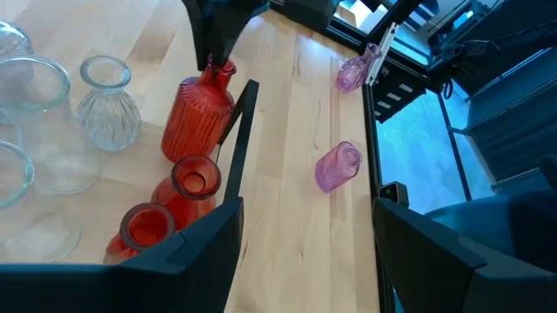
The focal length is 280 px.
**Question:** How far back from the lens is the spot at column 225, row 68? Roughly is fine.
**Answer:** 10 in

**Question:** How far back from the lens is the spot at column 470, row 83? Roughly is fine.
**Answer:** 111 in

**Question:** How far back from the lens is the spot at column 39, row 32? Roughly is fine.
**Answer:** 15 in

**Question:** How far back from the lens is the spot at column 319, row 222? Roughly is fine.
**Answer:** 18 in

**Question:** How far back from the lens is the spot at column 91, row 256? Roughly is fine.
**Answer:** 11 in

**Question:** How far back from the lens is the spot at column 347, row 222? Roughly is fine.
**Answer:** 19 in

